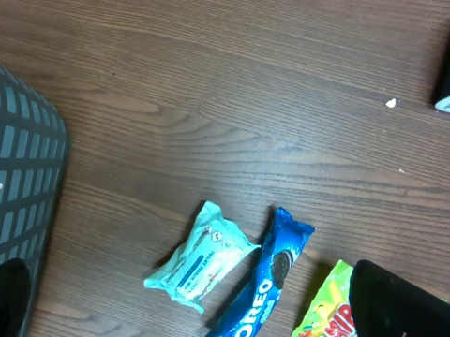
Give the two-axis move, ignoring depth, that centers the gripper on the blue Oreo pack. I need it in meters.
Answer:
Right by 0.066 meters, then down by 0.229 meters
